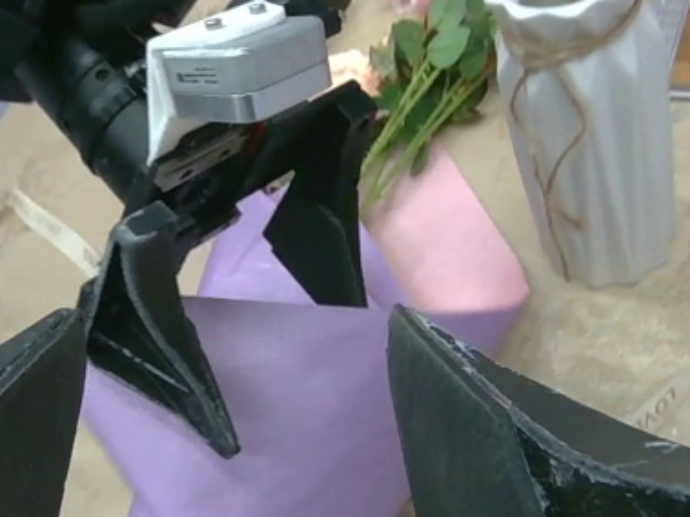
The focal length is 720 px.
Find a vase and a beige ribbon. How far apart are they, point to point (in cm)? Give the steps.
Vase: pixel (583, 73), depth ≈ 32.4 cm
Beige ribbon: pixel (536, 55), depth ≈ 32.9 cm
Gap in the image plane ≈ 2.2 cm
Depth gap = 32.9 - 32.4 = 0.5 cm
Distance = sqrt(gap in the image plane^2 + depth gap^2) = sqrt(2.2^2 + 0.5^2) = 2.3 cm
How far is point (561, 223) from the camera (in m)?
0.42
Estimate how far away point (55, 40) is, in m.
0.31
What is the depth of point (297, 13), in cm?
23.6
